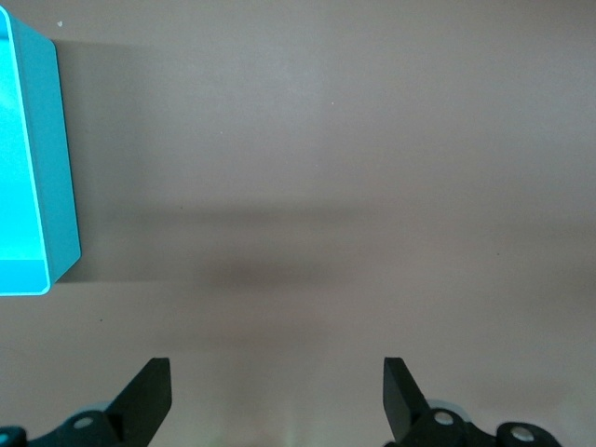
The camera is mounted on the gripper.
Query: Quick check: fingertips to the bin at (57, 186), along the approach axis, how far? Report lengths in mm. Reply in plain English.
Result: That'd be 306 mm.
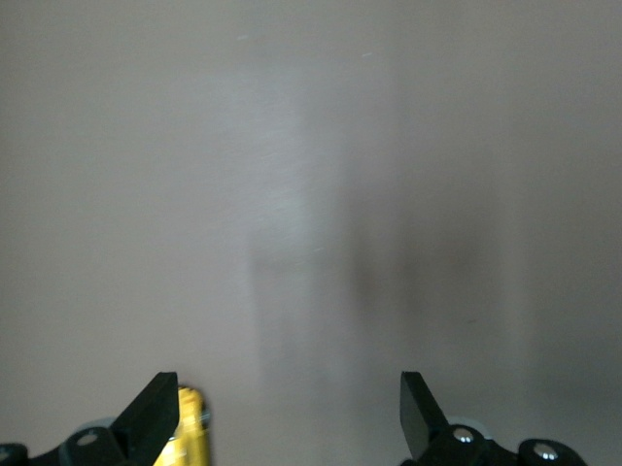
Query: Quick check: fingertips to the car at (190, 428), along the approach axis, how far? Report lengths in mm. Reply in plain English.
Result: That'd be 109 mm.
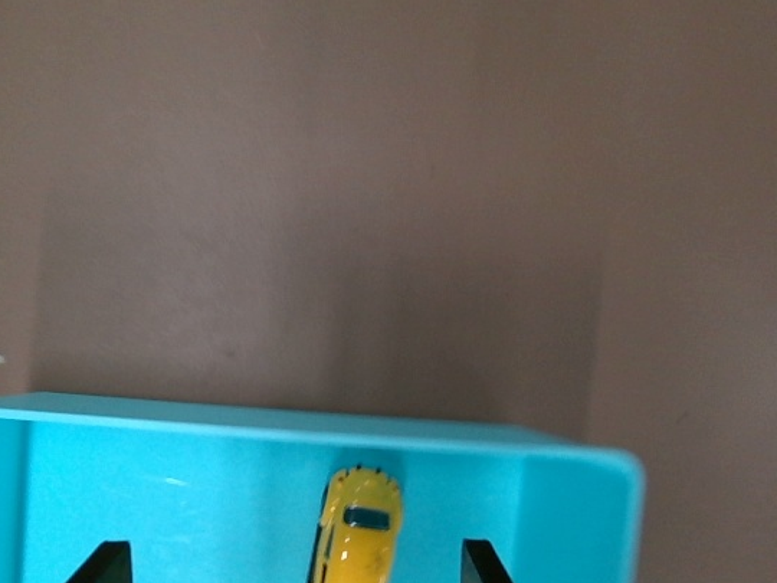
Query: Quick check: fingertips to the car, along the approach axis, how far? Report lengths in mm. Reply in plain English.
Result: That'd be 114 mm.
